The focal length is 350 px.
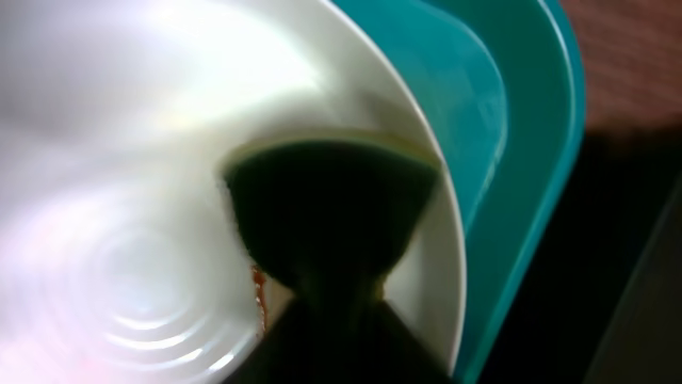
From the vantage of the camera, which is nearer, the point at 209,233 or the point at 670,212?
the point at 670,212

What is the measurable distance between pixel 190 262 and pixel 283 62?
0.070 meters

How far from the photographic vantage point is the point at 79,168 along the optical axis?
105 millimetres

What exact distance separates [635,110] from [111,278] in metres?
0.182

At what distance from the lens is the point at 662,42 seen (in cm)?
11.6

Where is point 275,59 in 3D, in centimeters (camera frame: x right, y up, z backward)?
(-2.0, 4.1, -10.8)

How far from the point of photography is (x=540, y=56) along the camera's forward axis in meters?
0.099

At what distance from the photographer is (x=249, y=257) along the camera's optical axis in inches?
4.34

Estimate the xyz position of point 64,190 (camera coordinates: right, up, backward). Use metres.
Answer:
(-0.084, 0.000, -0.105)

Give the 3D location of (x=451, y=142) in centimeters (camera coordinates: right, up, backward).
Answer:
(3.7, 1.6, -11.2)

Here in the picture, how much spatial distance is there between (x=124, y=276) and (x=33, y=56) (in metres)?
0.071

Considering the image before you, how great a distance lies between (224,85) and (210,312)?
0.072m

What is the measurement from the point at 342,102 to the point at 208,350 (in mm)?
91

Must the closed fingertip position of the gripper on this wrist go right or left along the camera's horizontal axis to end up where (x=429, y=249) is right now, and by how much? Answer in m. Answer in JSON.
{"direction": "right", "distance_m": 0.030}

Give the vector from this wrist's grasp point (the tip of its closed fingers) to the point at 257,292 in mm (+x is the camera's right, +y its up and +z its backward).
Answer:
(-26, 2, -17)

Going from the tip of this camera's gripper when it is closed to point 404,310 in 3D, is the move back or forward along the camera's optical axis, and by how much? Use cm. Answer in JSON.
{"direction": "forward", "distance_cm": 2.0}

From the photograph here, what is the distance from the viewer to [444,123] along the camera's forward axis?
111 millimetres

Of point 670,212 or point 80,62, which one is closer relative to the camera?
point 670,212

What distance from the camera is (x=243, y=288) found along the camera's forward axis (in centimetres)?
11.1

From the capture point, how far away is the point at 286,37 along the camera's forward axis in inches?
4.20

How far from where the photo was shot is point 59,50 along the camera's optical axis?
0.102 m

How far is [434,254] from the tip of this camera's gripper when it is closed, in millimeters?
39

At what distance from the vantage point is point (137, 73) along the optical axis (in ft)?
0.344

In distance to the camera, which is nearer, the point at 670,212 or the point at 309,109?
the point at 670,212

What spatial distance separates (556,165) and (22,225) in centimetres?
15.9
